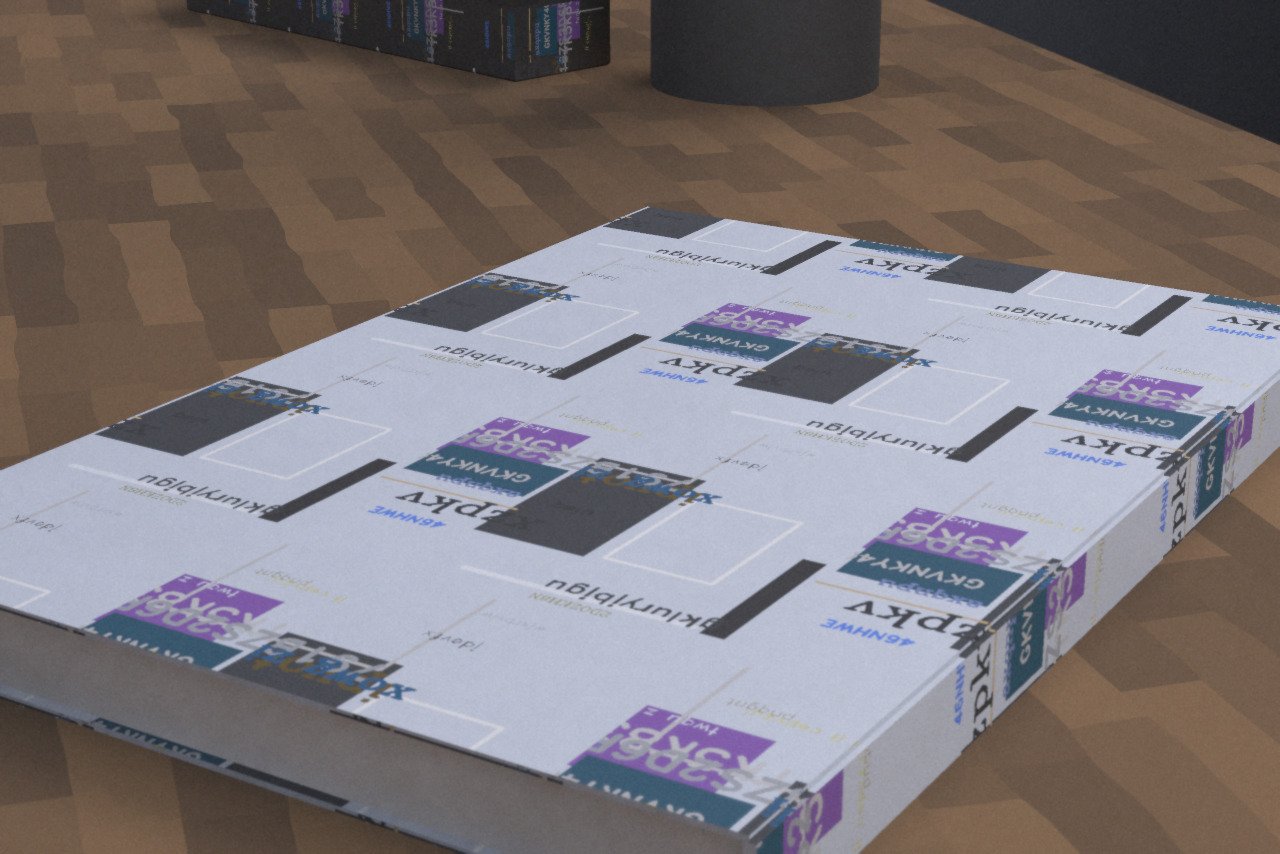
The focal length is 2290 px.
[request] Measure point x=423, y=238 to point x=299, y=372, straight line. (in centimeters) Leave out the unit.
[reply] 15.4
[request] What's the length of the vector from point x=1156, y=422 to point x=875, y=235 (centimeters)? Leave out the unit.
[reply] 18.7
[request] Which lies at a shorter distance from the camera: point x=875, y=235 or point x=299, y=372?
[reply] point x=299, y=372
